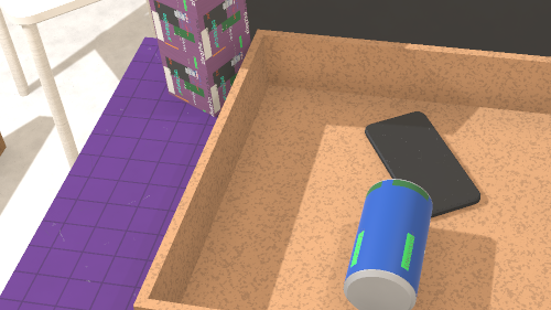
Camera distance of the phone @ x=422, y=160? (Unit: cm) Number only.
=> 94.4
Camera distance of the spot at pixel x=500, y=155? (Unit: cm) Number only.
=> 95.2
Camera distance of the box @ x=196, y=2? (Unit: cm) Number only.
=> 93.4
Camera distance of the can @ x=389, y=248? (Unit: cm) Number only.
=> 78.3
